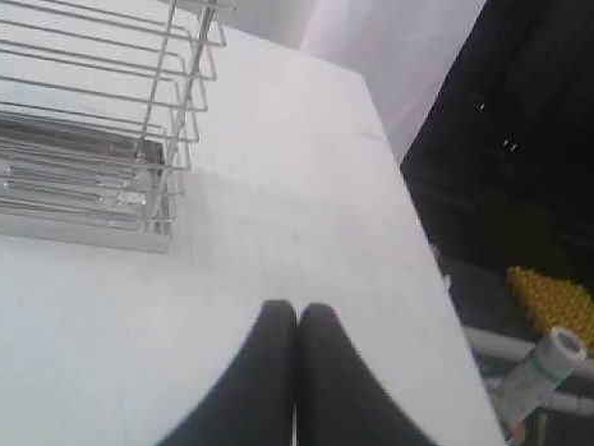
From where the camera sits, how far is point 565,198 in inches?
97.83

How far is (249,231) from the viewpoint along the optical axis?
0.43 m

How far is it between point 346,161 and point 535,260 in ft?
5.65

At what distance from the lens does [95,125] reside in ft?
1.47

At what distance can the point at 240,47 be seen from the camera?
2.201ft

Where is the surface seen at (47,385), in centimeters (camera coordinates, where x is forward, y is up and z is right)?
(29.1, -7.2, -11.1)

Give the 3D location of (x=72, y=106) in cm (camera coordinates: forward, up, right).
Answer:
(46.7, 8.7, -16.8)

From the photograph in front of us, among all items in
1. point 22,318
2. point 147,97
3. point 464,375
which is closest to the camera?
point 22,318

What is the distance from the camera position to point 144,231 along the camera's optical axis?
0.39m

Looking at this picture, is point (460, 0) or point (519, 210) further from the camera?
point (519, 210)

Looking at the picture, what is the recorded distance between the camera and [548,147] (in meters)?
2.43

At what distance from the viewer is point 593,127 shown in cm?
238.0

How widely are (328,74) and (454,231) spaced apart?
146.5cm

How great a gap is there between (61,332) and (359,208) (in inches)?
10.14

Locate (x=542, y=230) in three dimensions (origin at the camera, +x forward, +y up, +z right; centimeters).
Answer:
(226.4, -2.6, 87.5)

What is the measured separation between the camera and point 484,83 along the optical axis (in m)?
2.26

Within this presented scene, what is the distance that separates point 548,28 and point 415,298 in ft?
6.52

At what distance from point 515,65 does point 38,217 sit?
7.026 ft

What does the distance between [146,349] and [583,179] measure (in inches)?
100.90

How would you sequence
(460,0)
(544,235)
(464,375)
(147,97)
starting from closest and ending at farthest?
(464,375) → (147,97) → (460,0) → (544,235)

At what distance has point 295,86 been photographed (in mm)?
640

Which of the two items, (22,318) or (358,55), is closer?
(22,318)

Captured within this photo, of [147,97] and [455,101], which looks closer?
[147,97]
